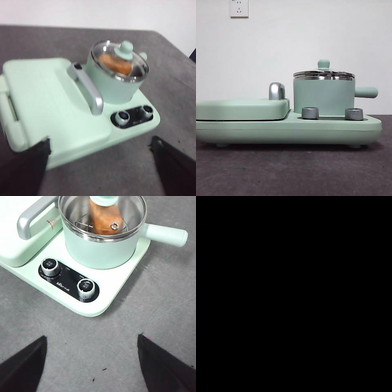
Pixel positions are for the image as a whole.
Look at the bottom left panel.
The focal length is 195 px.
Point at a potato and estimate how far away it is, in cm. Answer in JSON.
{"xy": [105, 217], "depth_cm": 34.9}
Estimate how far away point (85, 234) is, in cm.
32.0
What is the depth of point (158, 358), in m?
0.090
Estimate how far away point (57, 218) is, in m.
0.413
